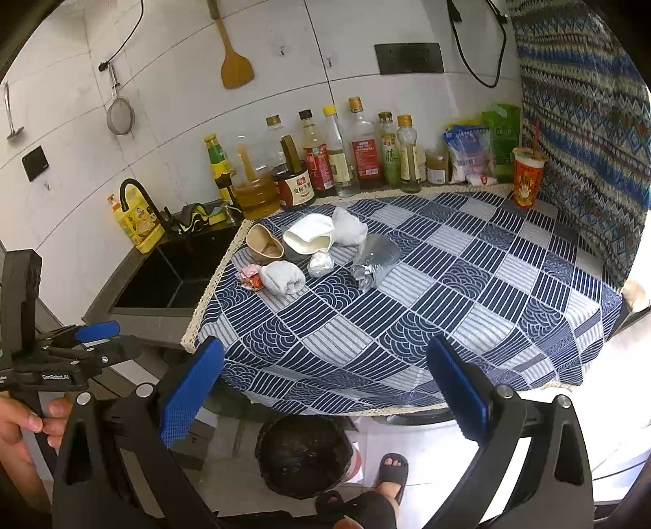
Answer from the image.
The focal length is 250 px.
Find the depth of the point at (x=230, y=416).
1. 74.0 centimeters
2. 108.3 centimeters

2.

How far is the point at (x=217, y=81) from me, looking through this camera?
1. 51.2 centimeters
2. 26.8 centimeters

1.

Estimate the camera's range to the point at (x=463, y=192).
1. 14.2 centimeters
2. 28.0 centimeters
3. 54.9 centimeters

3.

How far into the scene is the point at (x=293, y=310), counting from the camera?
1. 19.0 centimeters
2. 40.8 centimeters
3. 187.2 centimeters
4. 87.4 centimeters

2.

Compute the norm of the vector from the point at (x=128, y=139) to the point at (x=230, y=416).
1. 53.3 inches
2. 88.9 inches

1.

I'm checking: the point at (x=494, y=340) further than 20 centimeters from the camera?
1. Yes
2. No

1.

